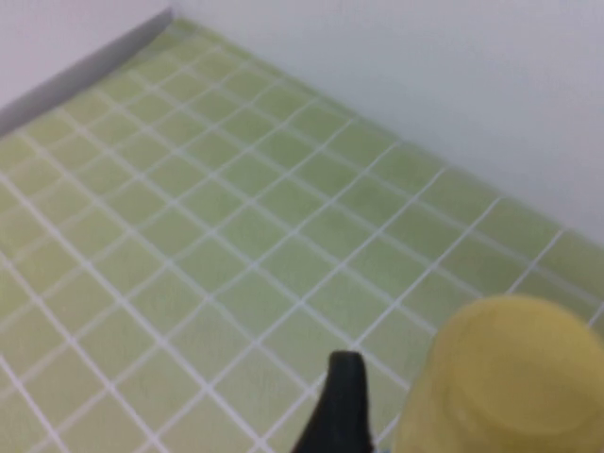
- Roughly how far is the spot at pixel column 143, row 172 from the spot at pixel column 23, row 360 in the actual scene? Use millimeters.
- As the crow flies, the spot at pixel column 143, row 172 to the spot at pixel column 23, row 360 is 193 millimeters.
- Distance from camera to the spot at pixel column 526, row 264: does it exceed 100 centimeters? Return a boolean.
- false
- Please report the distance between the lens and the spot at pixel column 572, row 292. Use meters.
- From the lens, the spot at pixel column 572, row 292 is about 0.382 meters away.
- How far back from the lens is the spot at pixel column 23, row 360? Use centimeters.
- The distance between the lens and the spot at pixel column 23, row 360 is 38.9 centimeters.
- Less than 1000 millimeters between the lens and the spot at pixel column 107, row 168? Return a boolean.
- true
